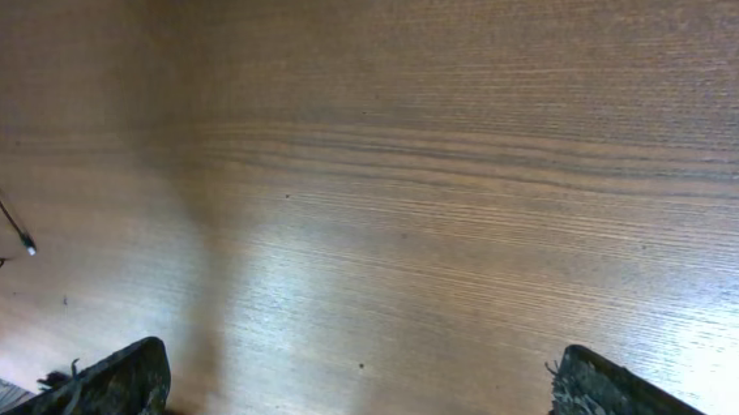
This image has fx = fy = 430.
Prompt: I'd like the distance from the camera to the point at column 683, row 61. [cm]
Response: 21.8 cm

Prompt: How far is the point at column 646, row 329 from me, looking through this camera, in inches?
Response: 10.3 in

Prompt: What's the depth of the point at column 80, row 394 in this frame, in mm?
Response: 66 mm

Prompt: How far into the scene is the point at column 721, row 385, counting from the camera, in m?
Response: 0.253 m

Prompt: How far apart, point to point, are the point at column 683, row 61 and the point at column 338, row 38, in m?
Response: 0.203 m

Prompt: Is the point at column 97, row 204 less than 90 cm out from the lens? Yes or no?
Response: yes

